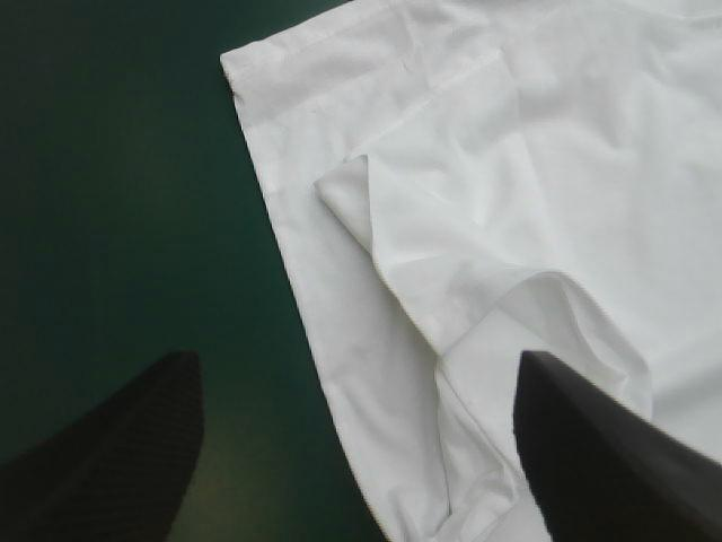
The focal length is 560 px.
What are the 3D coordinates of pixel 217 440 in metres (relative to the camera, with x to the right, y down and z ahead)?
(-0.080, 0.113, 0.321)

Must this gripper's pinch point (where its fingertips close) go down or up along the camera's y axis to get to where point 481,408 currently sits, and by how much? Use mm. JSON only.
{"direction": "down", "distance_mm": 53}

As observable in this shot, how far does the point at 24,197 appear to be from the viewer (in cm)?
37.5

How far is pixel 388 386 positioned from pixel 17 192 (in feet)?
0.910

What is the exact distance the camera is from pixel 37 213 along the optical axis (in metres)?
0.371

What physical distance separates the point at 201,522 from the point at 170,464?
24.4cm

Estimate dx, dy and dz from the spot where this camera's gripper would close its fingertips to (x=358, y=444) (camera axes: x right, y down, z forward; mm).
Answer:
(-1, 79, 188)

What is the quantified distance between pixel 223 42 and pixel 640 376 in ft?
1.069

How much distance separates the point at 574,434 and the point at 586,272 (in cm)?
23.9

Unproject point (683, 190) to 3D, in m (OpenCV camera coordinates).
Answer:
(0.182, -0.030, 0.315)

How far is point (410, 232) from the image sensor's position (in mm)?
318

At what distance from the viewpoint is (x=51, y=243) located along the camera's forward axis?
365 millimetres

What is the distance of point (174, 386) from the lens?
0.103 m

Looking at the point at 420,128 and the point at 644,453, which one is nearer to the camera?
the point at 644,453

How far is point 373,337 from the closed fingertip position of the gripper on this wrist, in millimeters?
202

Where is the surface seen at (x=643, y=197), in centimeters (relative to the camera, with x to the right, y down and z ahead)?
(16.2, -2.6, 31.7)

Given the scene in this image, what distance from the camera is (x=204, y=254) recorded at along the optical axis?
34.9 cm

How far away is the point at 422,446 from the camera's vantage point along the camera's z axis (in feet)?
0.997

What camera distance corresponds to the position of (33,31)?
407 millimetres

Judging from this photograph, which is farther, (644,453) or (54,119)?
(54,119)

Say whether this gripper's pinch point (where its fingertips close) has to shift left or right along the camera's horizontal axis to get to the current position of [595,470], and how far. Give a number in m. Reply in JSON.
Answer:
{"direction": "right", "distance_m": 0.034}

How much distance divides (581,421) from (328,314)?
24.5 cm

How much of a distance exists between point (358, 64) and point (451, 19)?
2.62 inches

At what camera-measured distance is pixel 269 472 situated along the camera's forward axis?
1.027ft
